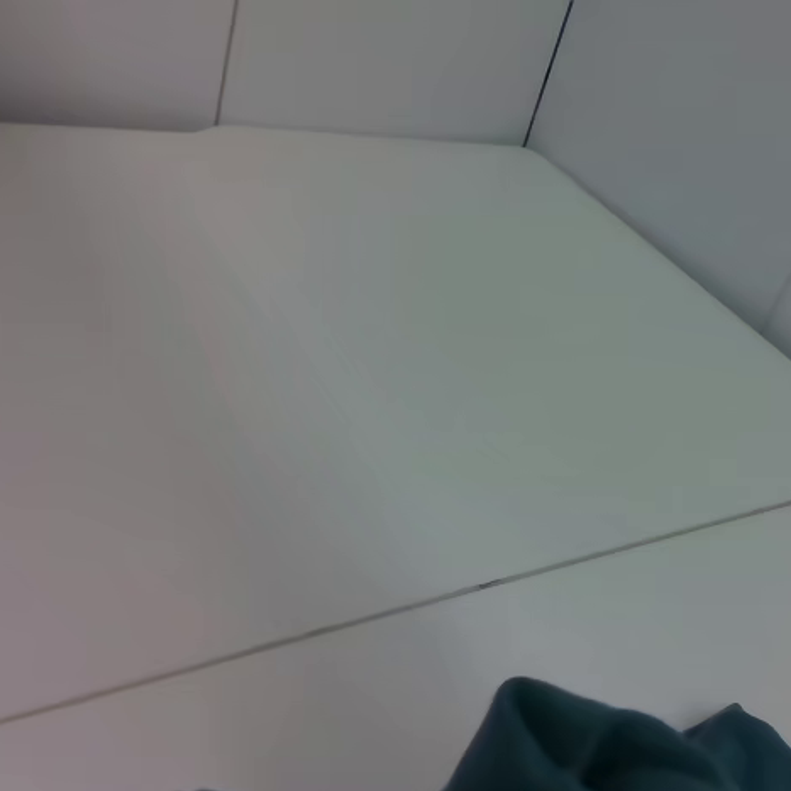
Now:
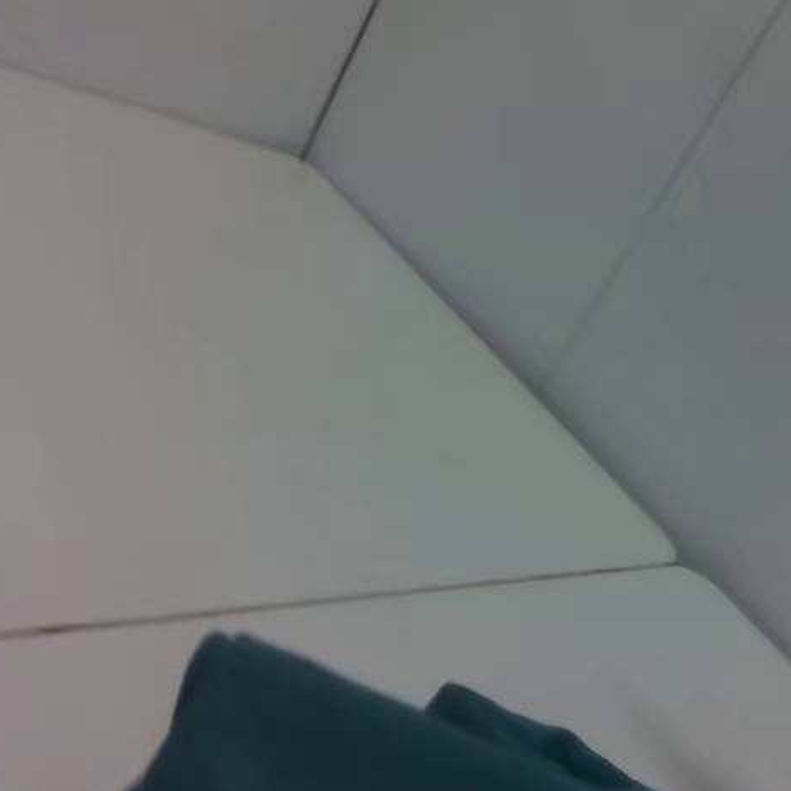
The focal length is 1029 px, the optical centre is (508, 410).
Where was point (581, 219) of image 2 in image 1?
[785, 177]
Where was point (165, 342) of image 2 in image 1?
[479, 355]
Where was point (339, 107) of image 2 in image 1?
[551, 96]
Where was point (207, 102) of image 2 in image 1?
[446, 118]
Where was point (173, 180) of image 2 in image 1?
[439, 201]
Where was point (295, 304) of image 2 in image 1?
[556, 295]
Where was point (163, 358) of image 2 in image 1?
[482, 368]
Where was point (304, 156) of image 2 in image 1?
[524, 144]
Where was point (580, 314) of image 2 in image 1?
out of view
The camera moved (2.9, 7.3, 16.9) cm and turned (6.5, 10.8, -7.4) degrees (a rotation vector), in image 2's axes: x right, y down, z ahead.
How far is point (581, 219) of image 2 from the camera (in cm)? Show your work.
Match in image 1: (785, 177)
Lens distortion: small
Corrected for the turn = (785, 177) rotated by (-6.5, -10.8, 7.4) degrees = (601, 326)
Parallax in y = 326 - 219 = 107 px
Pixels from centre = 326 - 410 = -84 px
Depth = (focal length * move down - pixels from centre * move ahead) / parallax = (1029 * 7.3 - (-84) * 16.9) / 107 = (7511.7 - (-1419.6)) / 107 = 8931.3 / 107 = 83.5 cm
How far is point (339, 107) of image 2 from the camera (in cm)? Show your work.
Match in image 1: (551, 96)
Lens distortion: small
Corrected for the turn = (551, 96) rotated by (-6.5, -10.8, 7.4) degrees = (390, 214)
Parallax in y = 214 - 107 = 107 px
Pixels from centre = 214 - 410 = -196 px
Depth = (focal length * move down - pixels from centre * move ahead) / parallax = (1029 * 7.3 - (-196) * 16.9) / 107 = (7511.7 - (-3312.4)) / 107 = 10824.1 / 107 = 101.2 cm
